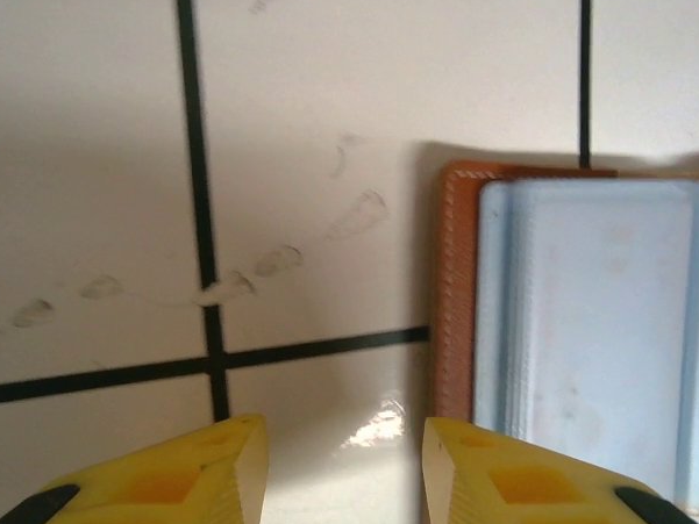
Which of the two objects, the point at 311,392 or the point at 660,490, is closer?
the point at 311,392

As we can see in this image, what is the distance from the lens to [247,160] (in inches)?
3.84

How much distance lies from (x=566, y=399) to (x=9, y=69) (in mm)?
140

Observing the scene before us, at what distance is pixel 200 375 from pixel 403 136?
0.071 metres

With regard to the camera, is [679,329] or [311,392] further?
[679,329]

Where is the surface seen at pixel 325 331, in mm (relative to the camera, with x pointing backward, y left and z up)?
(-106, 6, -16)

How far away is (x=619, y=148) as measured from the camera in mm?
129

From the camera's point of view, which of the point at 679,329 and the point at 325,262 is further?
the point at 679,329

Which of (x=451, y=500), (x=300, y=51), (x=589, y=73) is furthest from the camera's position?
(x=589, y=73)

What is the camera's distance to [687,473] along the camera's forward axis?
13.2cm

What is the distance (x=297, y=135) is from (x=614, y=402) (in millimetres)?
106

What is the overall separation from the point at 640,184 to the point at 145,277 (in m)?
0.122

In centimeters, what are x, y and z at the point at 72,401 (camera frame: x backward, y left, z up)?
(-9.0, 5.6, -2.8)

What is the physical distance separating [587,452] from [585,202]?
65 millimetres

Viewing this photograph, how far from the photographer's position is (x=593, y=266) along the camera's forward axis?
0.379 feet

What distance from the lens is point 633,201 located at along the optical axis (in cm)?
11.9

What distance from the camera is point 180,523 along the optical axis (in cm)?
5.5

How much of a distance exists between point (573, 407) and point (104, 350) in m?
0.112

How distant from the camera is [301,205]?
0.335ft

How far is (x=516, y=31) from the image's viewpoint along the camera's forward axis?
0.380 feet

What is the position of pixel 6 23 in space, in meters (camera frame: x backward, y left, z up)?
(-0.082, 0.062, 0.043)

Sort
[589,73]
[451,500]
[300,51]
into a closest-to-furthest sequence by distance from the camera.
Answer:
[451,500]
[300,51]
[589,73]

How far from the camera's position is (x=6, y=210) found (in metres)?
0.084
